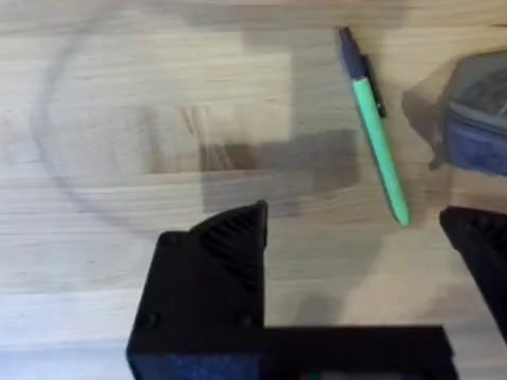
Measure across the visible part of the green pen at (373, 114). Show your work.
Physical size ~ 14.4 cm
Edge pixels: (346, 27), (408, 223)
Apparent size = sqrt((408 - 346)**2 + (223 - 27)**2) = 206 px
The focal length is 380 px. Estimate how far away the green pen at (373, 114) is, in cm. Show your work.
Depth = focal length * physical size / apparent size = 380 * 14.4 / 206 = 26.6 cm
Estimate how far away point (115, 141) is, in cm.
26.2
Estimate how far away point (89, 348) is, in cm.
31.1
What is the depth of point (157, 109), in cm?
25.7
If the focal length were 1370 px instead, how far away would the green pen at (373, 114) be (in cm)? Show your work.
Depth = focal length * physical size / apparent size = 1370 * 14.4 / 206 = 95.8 cm
